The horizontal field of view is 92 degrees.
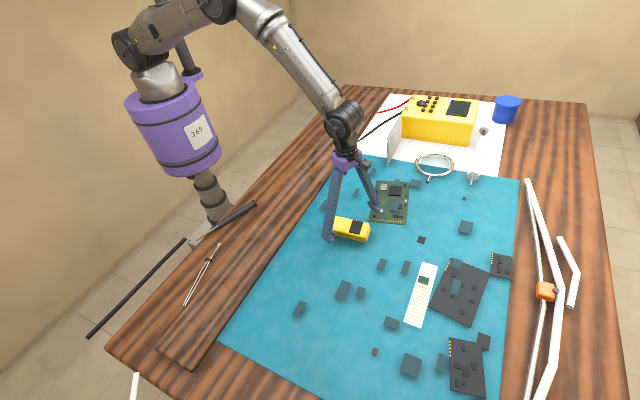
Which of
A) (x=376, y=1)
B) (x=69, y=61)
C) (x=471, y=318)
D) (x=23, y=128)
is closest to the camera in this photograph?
(x=471, y=318)

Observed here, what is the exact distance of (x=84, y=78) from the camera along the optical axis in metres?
1.776

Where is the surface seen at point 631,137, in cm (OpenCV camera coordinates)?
(245.3, -49.2, 243.9)

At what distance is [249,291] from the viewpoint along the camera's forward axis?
40.44 inches

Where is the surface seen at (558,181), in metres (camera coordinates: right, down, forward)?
(0.928, -0.072, 1.204)

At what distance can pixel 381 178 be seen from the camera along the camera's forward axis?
1.348m

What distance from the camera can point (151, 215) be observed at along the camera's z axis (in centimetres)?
236.3

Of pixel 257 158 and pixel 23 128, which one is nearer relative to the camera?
pixel 23 128

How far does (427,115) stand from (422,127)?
0.189 feet

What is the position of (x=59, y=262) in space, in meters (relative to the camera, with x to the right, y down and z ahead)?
(-1.579, 0.379, 1.877)

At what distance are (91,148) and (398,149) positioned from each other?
1.819m

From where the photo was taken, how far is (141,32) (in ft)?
3.272

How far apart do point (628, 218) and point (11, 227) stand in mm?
3547

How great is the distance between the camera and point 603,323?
32.32 inches

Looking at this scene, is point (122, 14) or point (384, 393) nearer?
point (384, 393)

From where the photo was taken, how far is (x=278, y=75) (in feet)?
11.011

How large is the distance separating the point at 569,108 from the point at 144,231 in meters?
2.780

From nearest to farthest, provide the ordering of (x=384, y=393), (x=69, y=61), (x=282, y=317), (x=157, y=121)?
1. (x=384, y=393)
2. (x=282, y=317)
3. (x=157, y=121)
4. (x=69, y=61)

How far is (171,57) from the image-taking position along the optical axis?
2217 mm

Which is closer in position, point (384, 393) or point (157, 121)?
point (384, 393)

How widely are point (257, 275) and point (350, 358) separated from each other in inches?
15.94

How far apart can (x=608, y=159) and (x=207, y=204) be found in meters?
2.837

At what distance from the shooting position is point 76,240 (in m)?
1.933
